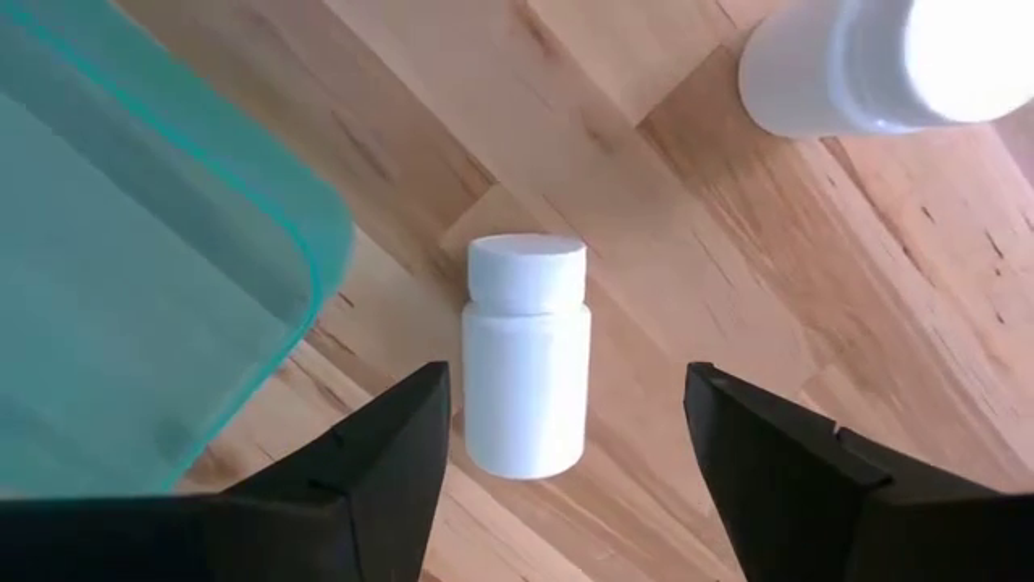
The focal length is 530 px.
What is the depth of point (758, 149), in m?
0.18
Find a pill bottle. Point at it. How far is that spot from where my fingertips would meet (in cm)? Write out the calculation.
Where the fingertips would meet: at (578, 381), depth ≈ 10.9 cm
Pill bottle: at (524, 356), depth ≈ 15.2 cm
Ahead = object depth − fingertip depth = 15.2 − 10.9 = 4.3 cm
Right of the fingertips ≈ -1.2 cm
Down from the fingertips ≈ 0.0 cm
Total distance = √(ahead² + right² + down²) = √(4.3² + (-1.2)² + 0.0²) = 4.5 cm
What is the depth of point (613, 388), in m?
0.20
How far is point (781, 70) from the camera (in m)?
0.14
